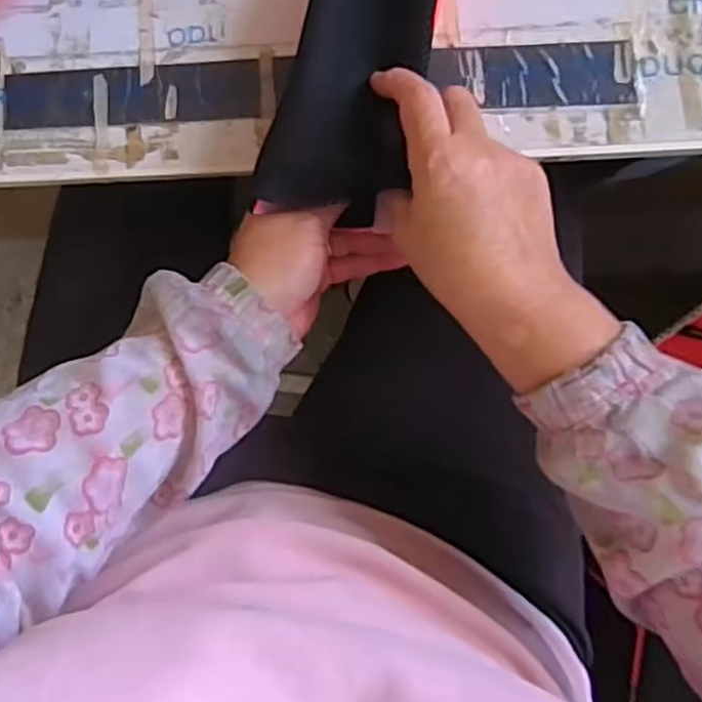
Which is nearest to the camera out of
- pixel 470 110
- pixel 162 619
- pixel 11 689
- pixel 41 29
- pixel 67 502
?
pixel 11 689

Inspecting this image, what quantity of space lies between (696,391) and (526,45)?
222 mm

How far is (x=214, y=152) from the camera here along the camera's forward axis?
1.469ft

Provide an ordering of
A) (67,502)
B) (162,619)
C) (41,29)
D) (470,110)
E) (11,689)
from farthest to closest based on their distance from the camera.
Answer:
(41,29), (470,110), (67,502), (162,619), (11,689)

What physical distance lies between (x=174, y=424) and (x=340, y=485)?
130 millimetres

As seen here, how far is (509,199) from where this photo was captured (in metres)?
0.374

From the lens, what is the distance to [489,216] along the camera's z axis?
1.211 feet

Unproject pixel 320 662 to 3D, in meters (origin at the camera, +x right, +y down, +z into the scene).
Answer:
(-0.015, 0.108, 0.296)

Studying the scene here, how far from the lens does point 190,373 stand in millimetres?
378

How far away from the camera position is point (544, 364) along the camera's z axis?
1.202 ft

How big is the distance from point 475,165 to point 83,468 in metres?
0.240

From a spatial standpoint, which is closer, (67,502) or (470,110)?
(67,502)

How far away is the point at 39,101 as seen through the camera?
43.4 centimetres

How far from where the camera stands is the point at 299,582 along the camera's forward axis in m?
0.385

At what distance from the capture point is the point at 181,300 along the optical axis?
15.05 inches

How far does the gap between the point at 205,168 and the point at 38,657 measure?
290mm

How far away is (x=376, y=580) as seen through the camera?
393 mm

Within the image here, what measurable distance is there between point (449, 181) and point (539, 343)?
85 mm

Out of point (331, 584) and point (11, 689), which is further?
point (331, 584)

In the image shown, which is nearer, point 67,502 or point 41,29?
point 67,502

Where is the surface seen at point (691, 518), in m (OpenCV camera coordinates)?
(0.128, 0.060, 0.339)

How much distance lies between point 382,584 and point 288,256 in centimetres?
16.7

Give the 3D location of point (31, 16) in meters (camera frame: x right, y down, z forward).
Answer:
(-0.211, -0.221, 0.431)
